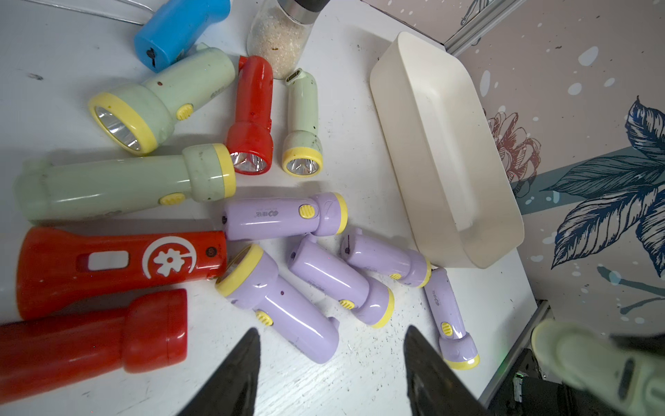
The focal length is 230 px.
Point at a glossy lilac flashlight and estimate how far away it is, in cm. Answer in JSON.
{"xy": [255, 218], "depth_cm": 20.1}
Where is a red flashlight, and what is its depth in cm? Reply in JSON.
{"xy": [248, 137], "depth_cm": 21.2}
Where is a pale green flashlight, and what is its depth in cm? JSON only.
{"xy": [303, 152], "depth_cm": 24.1}
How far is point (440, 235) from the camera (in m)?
0.31
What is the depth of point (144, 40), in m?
0.19
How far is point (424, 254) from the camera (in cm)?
34.6
